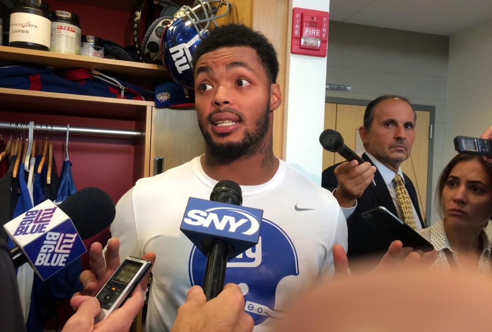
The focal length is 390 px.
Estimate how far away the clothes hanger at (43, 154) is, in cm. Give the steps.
Opposite edges: (47, 140), (39, 173)
Physical size ≈ 16.9 cm
Size in the image = √((47 - 39)² + (173 - 140)²) = 34 px
Depth = focal length × physical size / size in the image = 390 × 16.9 / 34 = 193.9 cm
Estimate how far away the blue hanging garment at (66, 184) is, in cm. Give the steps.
Opposite edges: (67, 159), (58, 204)
Physical size ≈ 22.2 cm
Size in the image = √((67 - 58)² + (204 - 159)²) = 46 px
Depth = focal length × physical size / size in the image = 390 × 22.2 / 46 = 188.2 cm
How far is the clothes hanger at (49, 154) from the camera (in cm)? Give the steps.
Opposite edges: (51, 125), (48, 184)
Physical size ≈ 29.1 cm
Size in the image = √((51 - 48)² + (184 - 125)²) = 59 px
Depth = focal length × physical size / size in the image = 390 × 29.1 / 59 = 192.4 cm
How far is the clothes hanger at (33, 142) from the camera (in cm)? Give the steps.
Opposite edges: (32, 121), (33, 157)
Physical size ≈ 18.0 cm
Size in the image = √((33 - 32)² + (157 - 121)²) = 36 px
Depth = focal length × physical size / size in the image = 390 × 18.0 / 36 = 195.0 cm
